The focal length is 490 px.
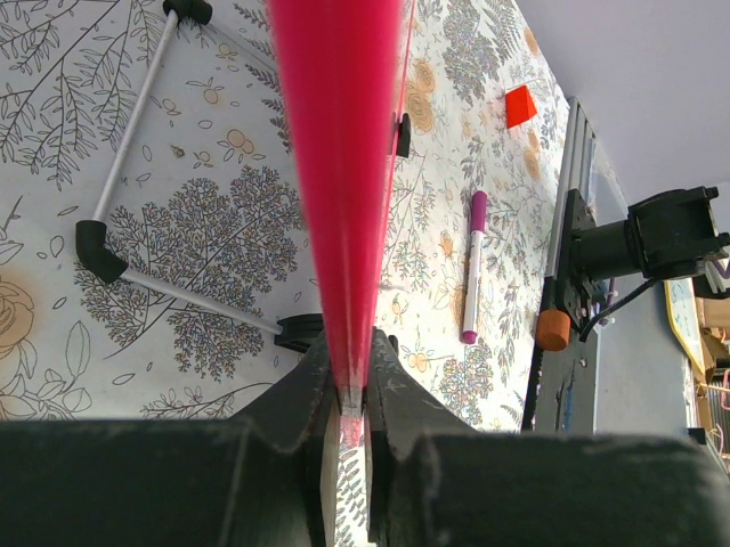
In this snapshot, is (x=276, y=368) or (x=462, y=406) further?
(x=462, y=406)

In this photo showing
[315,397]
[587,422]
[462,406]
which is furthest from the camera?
[587,422]

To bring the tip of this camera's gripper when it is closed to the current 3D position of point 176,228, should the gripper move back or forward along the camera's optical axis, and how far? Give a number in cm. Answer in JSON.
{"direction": "forward", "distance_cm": 7.2}

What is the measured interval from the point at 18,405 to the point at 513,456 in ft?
0.606

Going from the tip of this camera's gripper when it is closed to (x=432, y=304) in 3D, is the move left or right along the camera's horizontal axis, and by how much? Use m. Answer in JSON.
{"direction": "right", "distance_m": 0.054}

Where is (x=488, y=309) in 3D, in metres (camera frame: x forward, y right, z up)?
(0.419, 0.105, -0.031)

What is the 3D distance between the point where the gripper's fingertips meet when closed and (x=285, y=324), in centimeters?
11.1

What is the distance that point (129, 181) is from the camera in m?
0.209

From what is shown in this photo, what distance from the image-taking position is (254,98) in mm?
274

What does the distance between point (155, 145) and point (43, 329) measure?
0.095 m

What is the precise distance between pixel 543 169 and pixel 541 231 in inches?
3.72

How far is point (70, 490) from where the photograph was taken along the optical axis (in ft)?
0.105

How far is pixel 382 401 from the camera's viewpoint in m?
0.090

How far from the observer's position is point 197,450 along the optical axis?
34 millimetres

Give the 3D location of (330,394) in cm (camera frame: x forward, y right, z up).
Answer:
(9.8, -0.7, -2.4)

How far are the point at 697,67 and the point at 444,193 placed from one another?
0.538 m

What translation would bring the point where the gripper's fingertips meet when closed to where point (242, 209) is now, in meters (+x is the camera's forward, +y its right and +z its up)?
(0.102, -0.058, 0.053)

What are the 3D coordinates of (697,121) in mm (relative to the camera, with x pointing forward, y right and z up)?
(742, 501, 230)

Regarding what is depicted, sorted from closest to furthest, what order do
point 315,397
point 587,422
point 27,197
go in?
point 315,397 → point 27,197 → point 587,422

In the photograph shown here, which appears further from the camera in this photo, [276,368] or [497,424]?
[497,424]

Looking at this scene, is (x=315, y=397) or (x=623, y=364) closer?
(x=315, y=397)

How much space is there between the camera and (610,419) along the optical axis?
567 mm

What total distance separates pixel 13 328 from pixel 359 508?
0.188 metres

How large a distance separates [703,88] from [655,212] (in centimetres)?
34.1

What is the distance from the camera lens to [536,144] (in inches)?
23.36

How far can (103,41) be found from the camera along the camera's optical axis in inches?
8.43

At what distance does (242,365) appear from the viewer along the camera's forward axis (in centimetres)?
23.1
